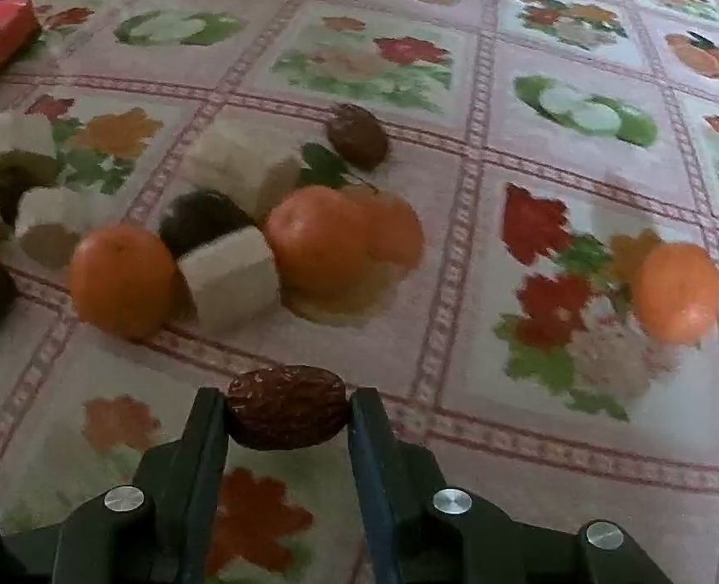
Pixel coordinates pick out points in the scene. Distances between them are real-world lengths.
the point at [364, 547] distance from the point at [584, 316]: 10.9 centimetres
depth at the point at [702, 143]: 23.5 centimetres
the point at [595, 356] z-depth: 16.5 centimetres
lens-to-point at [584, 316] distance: 17.4 centimetres
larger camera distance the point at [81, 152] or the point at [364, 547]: The point at [81, 152]
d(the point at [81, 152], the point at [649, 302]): 24.0 centimetres
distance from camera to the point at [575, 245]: 19.2 centimetres
